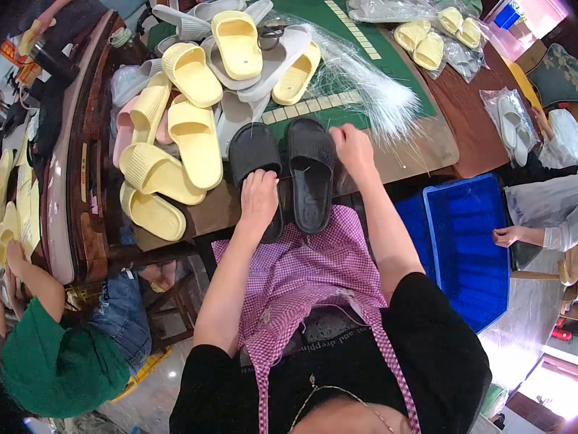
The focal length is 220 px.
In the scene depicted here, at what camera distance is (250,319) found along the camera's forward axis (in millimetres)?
448

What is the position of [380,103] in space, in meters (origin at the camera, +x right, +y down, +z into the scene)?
(0.242, -0.303, 0.498)

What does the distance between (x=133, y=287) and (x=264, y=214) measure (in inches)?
20.88

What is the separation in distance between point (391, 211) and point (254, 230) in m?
0.255

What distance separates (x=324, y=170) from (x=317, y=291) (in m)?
0.261

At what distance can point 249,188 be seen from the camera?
1.398 ft

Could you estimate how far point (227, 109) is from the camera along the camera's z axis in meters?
0.512

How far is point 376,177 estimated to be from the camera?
1.264ft

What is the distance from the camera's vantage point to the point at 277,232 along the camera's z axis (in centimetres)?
49.7

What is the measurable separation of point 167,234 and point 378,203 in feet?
1.569

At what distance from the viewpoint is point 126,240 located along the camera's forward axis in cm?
49.2

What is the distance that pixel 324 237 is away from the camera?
52.8 cm

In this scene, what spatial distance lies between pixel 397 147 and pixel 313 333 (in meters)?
0.479

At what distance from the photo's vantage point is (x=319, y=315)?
0.307 metres

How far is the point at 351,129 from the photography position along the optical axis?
1.289 feet

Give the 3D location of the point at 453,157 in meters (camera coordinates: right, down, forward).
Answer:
(0.484, -0.175, 0.503)

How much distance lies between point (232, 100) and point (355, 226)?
456mm

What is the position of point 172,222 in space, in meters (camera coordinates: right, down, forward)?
(-0.285, 0.013, 0.490)
